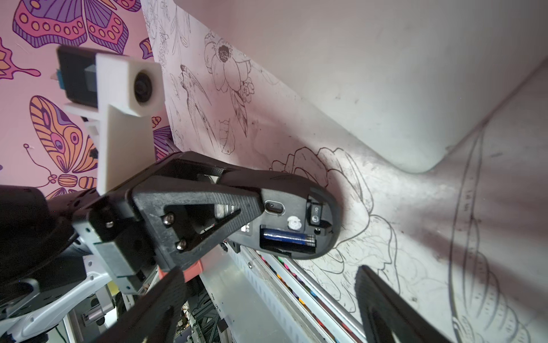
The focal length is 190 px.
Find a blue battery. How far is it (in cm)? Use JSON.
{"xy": [274, 235], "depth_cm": 14.2}
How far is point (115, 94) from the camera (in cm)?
11.6
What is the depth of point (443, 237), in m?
0.094
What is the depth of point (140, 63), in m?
0.123
